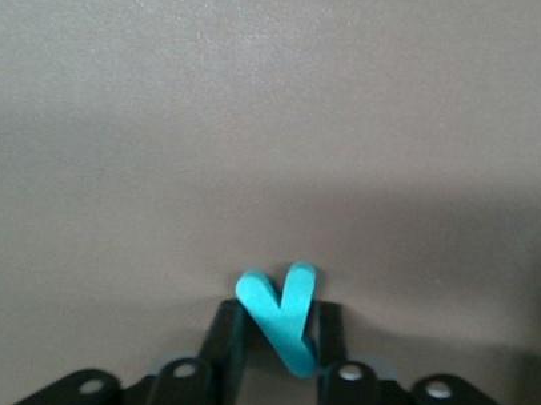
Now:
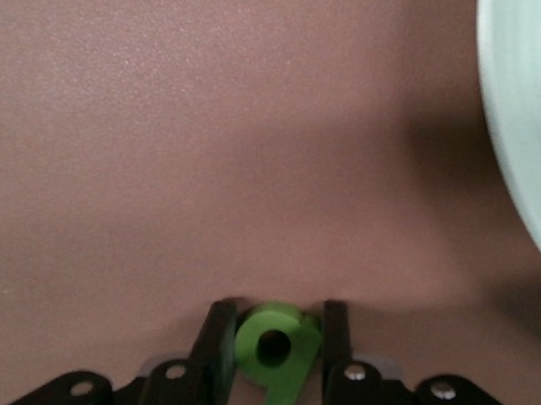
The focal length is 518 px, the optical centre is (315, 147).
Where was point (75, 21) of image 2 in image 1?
[256, 165]
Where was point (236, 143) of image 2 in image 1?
[360, 331]
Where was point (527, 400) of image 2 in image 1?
out of view
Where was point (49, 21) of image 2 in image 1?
[232, 155]
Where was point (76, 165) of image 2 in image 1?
[202, 292]
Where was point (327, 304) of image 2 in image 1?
on the gripper
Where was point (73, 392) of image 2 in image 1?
on the gripper
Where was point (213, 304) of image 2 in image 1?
on the gripper
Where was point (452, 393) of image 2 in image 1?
on the gripper
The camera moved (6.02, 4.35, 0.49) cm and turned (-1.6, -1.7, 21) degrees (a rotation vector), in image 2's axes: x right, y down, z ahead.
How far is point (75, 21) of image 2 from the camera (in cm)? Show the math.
In image 1: (256, 165)
Lens distortion: small
With the camera's turn undone = (256, 165) rotated by (1.6, 1.7, -21) degrees = (279, 168)
Parallax in x = 279 − 75 = 204 px
Pixels from centre = 279 − 315 = -36 px
Depth = (focal length × move right − pixels from centre × move ahead) / parallax = (518 × 6.02 − (-36) × 0.49) / 204 = (3118.36 − (-17.64)) / 204 = 3136 / 204 = 15.4 cm
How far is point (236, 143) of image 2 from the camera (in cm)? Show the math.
In image 1: (360, 331)
Lens distortion: small
With the camera's turn undone = (360, 331) rotated by (1.6, 1.7, -21) degrees = (435, 285)
Parallax in x = 435 − 236 = 199 px
Pixels from centre = 435 − 315 = 120 px
Depth = (focal length × move right − pixels from centre × move ahead) / parallax = (518 × 6.02 − 120 × 0.49) / 199 = (3118.36 − 58.8) / 199 = 3059.56 / 199 = 15.4 cm
